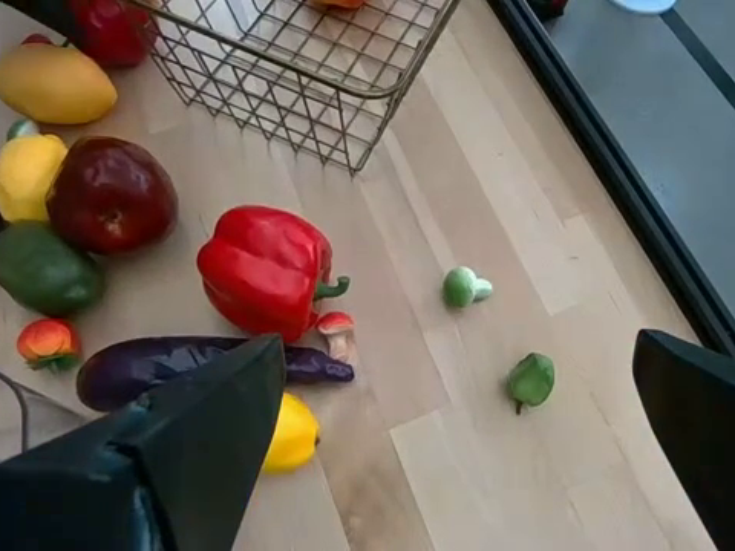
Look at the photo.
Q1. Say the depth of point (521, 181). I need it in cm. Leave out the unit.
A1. 40.5

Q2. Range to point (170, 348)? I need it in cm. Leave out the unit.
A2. 31.5

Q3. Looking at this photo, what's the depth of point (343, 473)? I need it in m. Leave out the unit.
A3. 0.323

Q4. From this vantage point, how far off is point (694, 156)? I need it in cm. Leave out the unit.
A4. 138.2

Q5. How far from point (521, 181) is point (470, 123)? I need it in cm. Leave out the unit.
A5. 6.9

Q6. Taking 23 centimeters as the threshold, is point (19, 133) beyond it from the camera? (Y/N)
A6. Y

